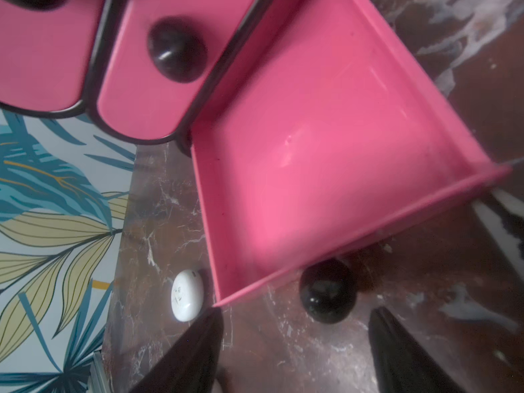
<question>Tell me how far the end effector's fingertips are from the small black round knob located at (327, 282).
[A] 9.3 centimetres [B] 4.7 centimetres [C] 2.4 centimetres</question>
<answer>C</answer>
